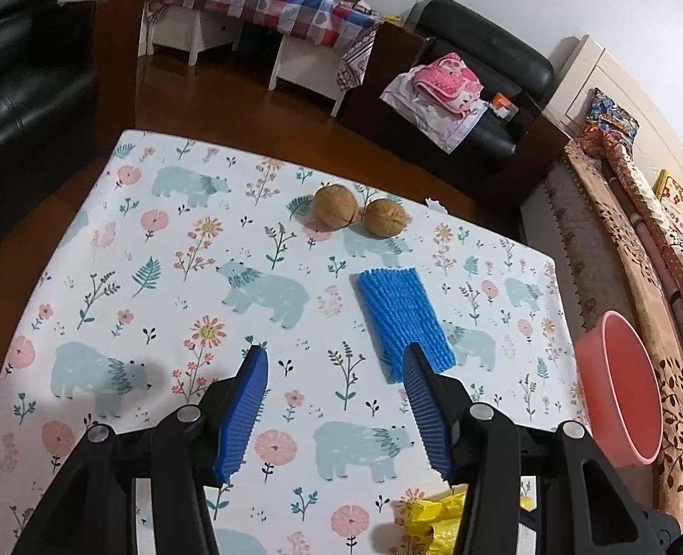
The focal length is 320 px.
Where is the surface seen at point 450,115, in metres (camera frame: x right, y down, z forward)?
(0.438, -0.644, 1.124)

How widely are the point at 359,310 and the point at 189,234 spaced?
140mm

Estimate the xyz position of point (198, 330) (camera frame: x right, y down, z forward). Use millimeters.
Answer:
(-89, 33, 187)

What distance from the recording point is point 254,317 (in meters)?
0.206

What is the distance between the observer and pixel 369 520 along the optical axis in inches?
6.07

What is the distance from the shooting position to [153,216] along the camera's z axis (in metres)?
0.217

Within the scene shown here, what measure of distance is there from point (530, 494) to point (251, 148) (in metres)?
1.250

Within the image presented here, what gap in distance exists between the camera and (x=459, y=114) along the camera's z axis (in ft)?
3.644

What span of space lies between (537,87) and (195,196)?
1.879m

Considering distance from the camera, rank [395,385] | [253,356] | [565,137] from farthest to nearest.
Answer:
[565,137]
[395,385]
[253,356]

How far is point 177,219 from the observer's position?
0.736 ft

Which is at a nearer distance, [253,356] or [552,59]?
[253,356]

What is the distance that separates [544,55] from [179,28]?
2.094 meters

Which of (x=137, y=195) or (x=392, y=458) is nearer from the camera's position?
(x=392, y=458)

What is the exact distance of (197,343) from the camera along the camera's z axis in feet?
0.599

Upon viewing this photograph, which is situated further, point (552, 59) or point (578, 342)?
point (552, 59)

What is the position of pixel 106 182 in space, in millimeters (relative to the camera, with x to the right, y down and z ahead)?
(-196, -78, 210)

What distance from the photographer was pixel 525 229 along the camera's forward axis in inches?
49.30

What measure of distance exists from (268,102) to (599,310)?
1.546 meters

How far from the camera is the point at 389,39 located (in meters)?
1.034

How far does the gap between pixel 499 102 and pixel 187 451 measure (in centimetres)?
172.6

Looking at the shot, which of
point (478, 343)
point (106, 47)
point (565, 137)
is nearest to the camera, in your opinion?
point (478, 343)

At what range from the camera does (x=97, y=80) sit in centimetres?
58.6
